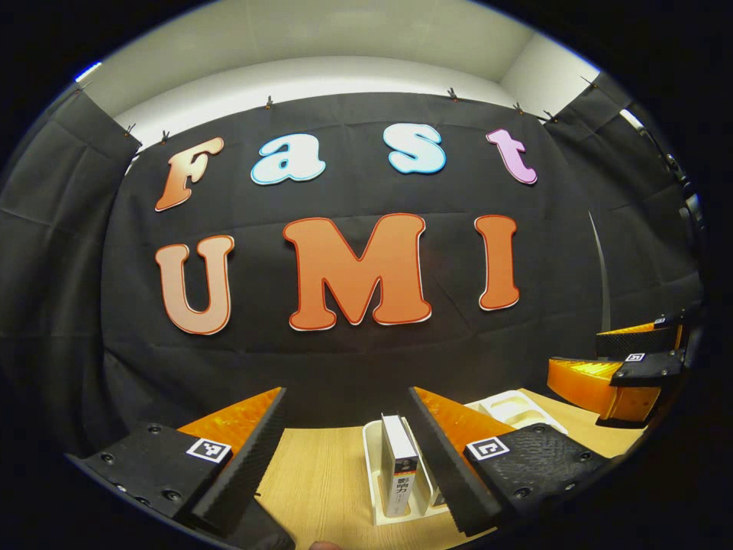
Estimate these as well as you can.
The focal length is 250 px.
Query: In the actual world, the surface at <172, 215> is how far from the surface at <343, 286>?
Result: 640 millimeters
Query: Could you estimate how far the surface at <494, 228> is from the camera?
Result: 654 millimeters
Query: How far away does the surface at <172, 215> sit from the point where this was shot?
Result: 604 millimeters
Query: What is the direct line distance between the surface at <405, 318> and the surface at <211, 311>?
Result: 555 millimeters
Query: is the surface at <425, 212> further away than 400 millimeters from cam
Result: Yes
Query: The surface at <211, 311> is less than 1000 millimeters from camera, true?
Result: Yes
